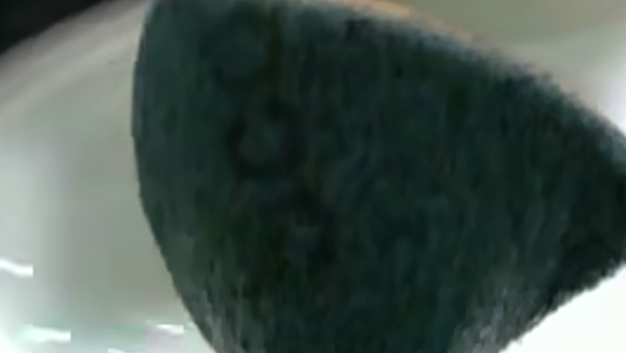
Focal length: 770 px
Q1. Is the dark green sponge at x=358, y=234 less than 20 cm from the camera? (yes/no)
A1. Yes

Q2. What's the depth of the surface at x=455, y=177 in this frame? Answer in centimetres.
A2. ~7.3 cm

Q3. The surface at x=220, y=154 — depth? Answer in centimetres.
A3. ~7.4 cm

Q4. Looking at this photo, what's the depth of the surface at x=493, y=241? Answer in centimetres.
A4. ~7.3 cm

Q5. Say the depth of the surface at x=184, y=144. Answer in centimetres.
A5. ~7.7 cm

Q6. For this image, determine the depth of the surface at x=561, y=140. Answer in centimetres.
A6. ~7.6 cm

